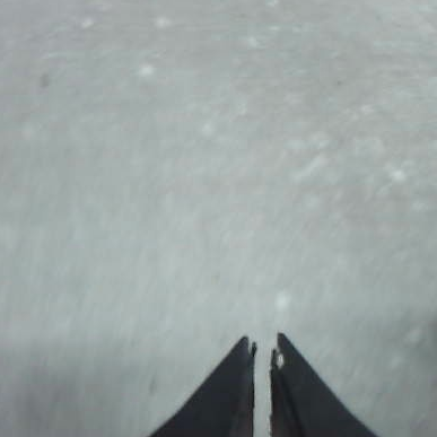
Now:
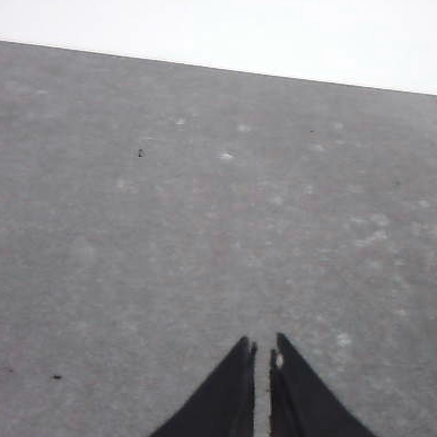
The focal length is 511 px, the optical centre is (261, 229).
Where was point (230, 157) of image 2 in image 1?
[151, 71]
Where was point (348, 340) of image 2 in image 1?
[287, 301]
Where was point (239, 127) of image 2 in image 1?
[158, 21]
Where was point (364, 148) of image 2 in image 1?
[302, 35]
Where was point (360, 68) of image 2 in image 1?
out of view
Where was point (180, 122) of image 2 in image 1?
[87, 24]
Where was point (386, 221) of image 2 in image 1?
[326, 141]
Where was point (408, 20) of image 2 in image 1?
out of view
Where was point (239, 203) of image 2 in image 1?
[167, 139]
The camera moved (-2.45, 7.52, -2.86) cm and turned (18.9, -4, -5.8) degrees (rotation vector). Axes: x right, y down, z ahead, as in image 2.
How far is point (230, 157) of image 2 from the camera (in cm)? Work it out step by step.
Match in image 1: (151, 71)
Lens distortion: small
Without the rotation = (151, 71) rotated by (-18.9, 4, 5.8) degrees = (200, 237)
Parallax in y = 237 - 157 = 80 px
Pixels from centre = 237 - 229 = 8 px
Depth = (focal length × move down - pixels from centre × move ahead) / parallax = (511 × 7.52 - 8 × (-2.86)) / 80 = (3842.72 - (-22.88)) / 80 = 3865.6 / 80 = 48.3 cm
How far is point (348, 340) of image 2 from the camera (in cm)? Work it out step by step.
Match in image 1: (287, 301)
Lens distortion: small
Without the rotation = (287, 301) rotated by (-18.9, 4, 5.8) degrees = (311, 494)
Parallax in y = 494 - 340 = 154 px
Pixels from centre = 494 - 229 = 265 px
Depth = (focal length × move down - pixels from centre × move ahead) / parallax = (511 × 7.52 - 265 × (-2.86)) / 154 = (3842.72 - (-757.9)) / 154 = 4600.62 / 154 = 29.9 cm
